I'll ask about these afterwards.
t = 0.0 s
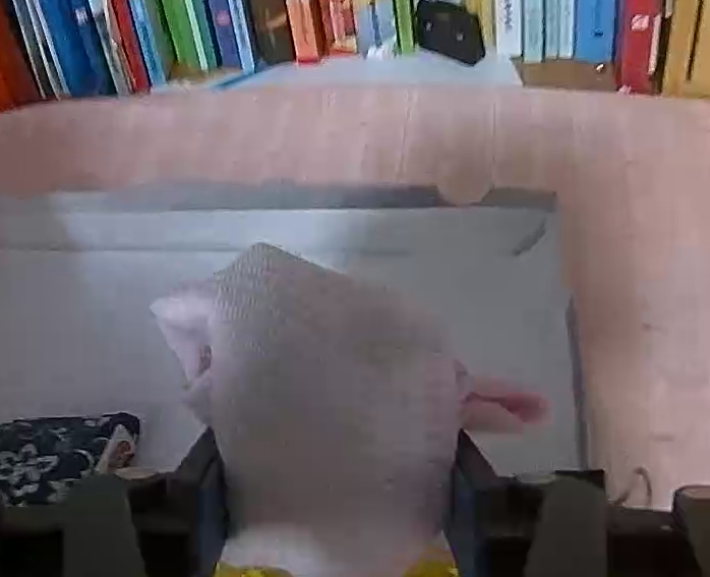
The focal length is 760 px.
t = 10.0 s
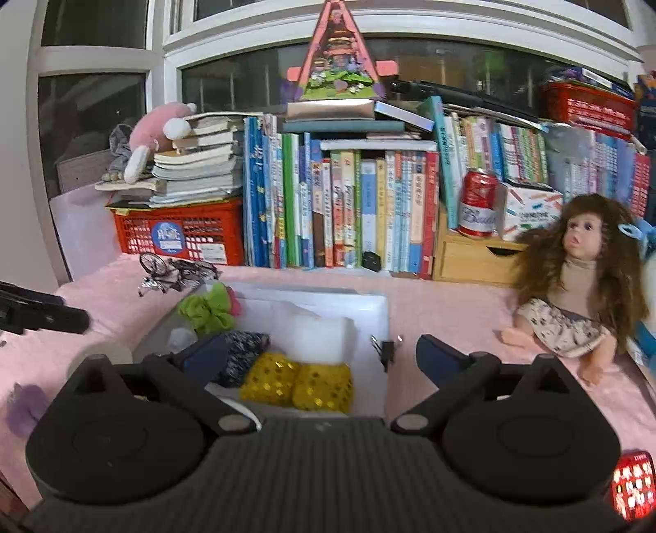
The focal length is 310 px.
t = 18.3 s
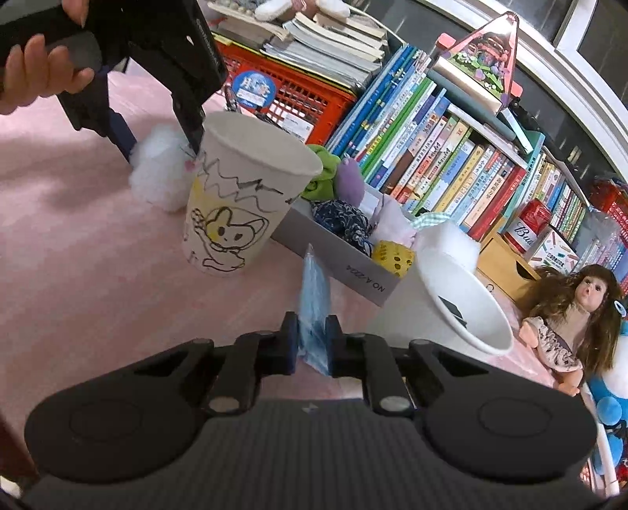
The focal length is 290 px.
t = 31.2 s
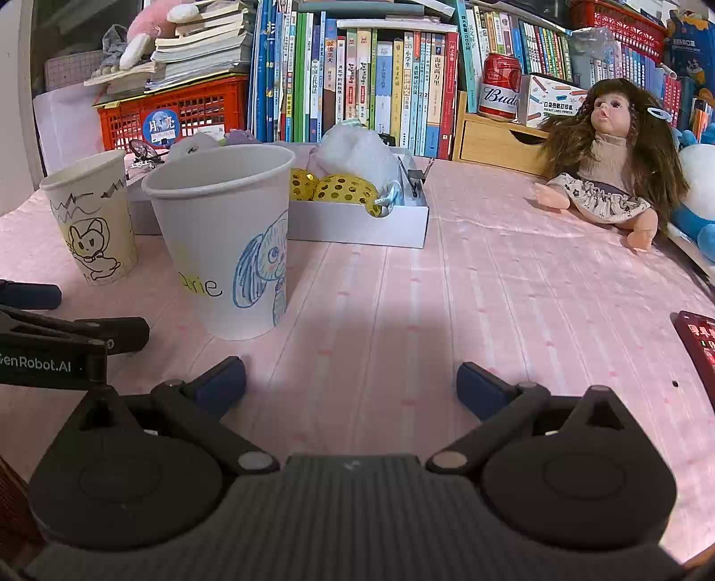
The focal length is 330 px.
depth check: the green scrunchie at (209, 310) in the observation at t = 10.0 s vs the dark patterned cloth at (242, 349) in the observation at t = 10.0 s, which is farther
the green scrunchie
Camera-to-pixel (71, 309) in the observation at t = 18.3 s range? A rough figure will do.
approximately 0.11 m
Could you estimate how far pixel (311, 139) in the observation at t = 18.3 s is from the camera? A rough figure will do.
approximately 0.53 m
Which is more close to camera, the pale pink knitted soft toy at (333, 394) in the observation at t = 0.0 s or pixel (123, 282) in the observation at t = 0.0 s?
the pale pink knitted soft toy at (333, 394) in the observation at t = 0.0 s
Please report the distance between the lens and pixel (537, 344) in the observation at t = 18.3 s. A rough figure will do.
approximately 0.37 m
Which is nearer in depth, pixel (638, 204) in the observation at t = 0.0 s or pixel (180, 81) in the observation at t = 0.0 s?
pixel (638, 204) in the observation at t = 0.0 s
